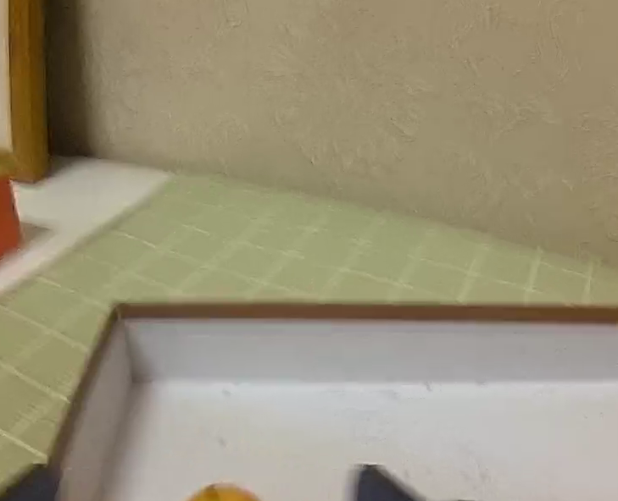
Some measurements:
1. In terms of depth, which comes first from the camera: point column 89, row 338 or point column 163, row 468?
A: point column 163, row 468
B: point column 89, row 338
A
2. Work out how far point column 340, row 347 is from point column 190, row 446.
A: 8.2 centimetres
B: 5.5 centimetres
A
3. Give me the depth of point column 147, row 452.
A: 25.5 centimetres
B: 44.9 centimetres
A
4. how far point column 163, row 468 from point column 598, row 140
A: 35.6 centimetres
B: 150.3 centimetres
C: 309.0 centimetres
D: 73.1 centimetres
A
